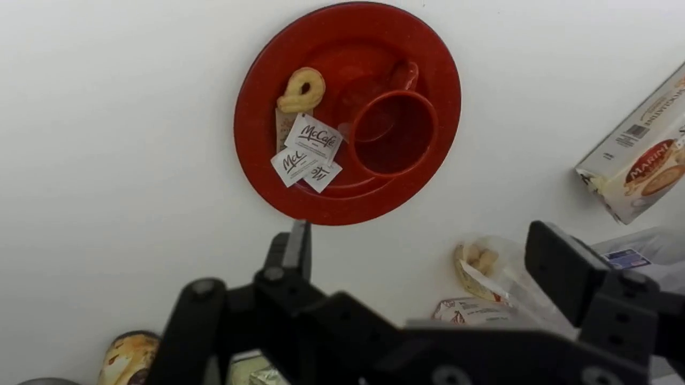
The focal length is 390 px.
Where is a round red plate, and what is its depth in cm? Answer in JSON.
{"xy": [343, 212], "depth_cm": 50.9}
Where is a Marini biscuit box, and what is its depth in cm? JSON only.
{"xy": [649, 154], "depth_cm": 50.7}
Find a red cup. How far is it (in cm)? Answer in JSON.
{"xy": [425, 136], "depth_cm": 40.7}
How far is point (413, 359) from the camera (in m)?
0.076
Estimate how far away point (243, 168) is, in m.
0.433
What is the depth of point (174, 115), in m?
0.405
